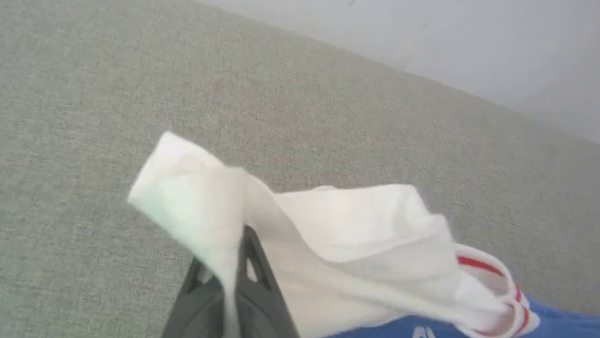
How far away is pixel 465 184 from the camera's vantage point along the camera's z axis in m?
0.29

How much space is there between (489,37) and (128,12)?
1.555 feet

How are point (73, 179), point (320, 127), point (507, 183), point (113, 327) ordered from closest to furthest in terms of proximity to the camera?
point (113, 327)
point (73, 179)
point (320, 127)
point (507, 183)

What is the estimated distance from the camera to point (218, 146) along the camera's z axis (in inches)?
8.24

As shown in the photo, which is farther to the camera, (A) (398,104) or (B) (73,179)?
(A) (398,104)

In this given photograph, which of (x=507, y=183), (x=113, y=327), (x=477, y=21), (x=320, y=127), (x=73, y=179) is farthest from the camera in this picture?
(x=477, y=21)

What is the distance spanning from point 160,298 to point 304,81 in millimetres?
203

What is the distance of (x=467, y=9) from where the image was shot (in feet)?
1.62

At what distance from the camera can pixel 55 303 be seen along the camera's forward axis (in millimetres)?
129

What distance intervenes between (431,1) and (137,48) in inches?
15.34

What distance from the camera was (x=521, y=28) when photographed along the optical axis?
20.58 inches

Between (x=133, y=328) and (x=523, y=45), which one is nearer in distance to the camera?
(x=133, y=328)

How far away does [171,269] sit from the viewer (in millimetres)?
156

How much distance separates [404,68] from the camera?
56.7cm

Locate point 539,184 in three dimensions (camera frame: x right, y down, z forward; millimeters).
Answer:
(208, 14, 345)

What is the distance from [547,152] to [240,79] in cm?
33.0

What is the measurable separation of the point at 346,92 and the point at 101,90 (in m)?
0.19

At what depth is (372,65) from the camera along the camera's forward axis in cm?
37.6

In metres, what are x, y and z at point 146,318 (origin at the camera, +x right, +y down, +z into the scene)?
(-0.065, 0.064, 0.141)

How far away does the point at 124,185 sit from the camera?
0.17m

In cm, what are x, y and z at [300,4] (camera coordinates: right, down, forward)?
(-0.1, -21.1, 47.4)

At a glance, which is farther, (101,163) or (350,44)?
(350,44)

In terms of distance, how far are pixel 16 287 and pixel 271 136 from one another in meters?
0.16
